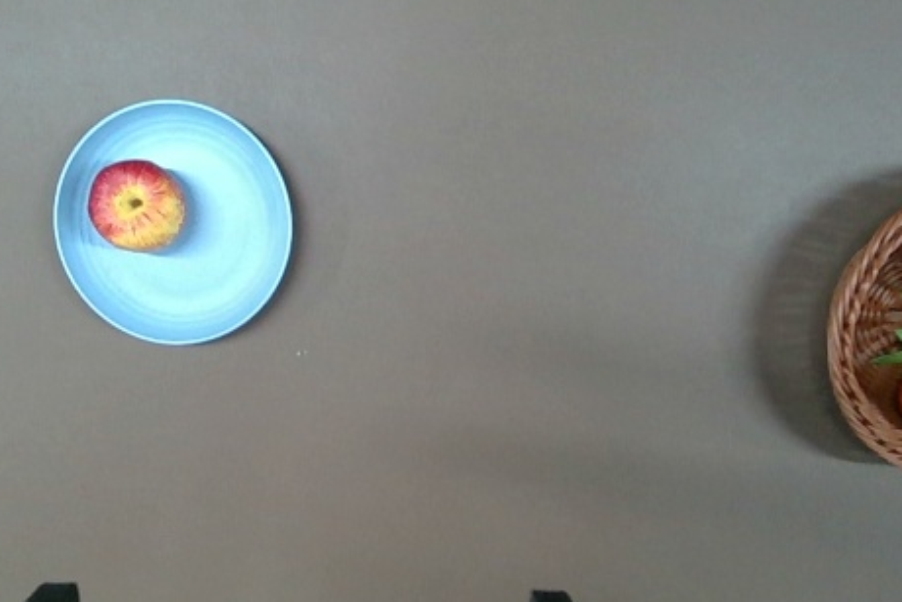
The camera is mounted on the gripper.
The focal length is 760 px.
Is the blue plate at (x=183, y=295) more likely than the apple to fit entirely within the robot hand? no
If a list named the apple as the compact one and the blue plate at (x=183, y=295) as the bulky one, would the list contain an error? no
